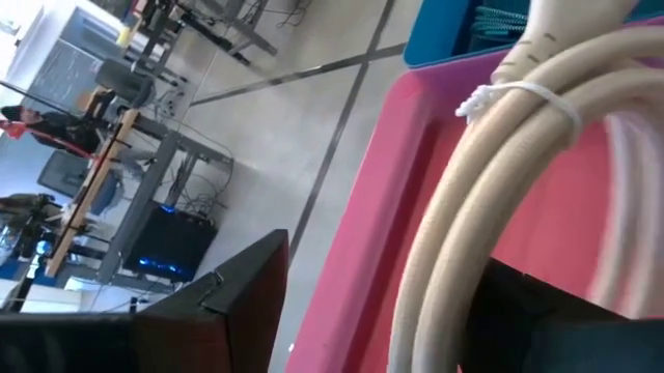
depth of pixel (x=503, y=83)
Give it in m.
0.07
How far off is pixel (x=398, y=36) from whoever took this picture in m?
1.88
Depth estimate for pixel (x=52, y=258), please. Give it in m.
2.25
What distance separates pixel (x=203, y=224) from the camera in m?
2.52
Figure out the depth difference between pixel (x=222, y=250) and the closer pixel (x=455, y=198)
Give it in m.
2.31
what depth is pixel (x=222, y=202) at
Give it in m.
2.67
